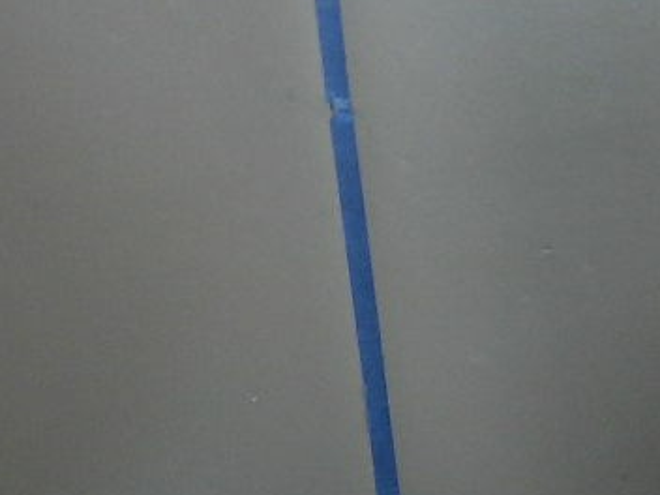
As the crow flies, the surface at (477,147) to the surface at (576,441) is 0.131 metres.
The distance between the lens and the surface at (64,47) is 0.344 metres.
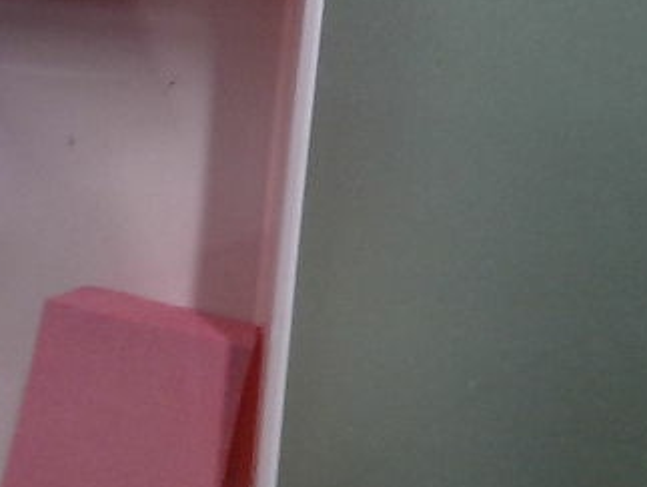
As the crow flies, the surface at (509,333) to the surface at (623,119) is 0.084 metres.
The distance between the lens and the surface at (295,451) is 0.322 metres.
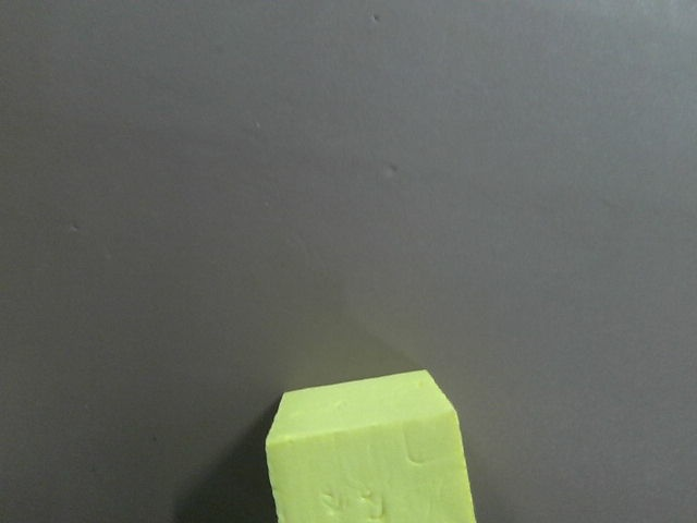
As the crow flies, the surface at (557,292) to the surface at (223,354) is 0.144 metres.
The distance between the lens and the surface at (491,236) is 0.216 metres.
